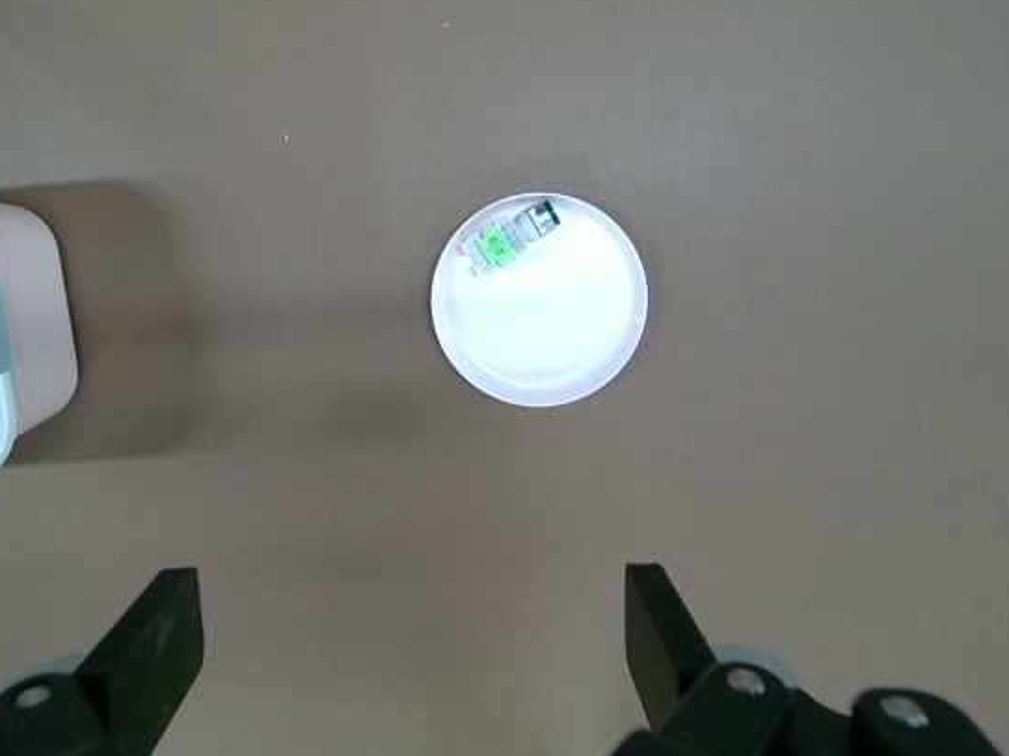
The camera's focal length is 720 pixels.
Question: Would a 100 mm gap between the fingers be wide enough for the pink plate near <538, 298>? Format: JSON
Answer: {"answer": false}

Question: Given the location of the pink plate near <538, 298>, what camera-frame translation (left/right, up/down, forward/back) would bring the green switch near <509, 239> to it? Give it in millimetres. Positive means right and down and forward. Format: JSON
Answer: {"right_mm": 28, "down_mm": 49, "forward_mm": 31}

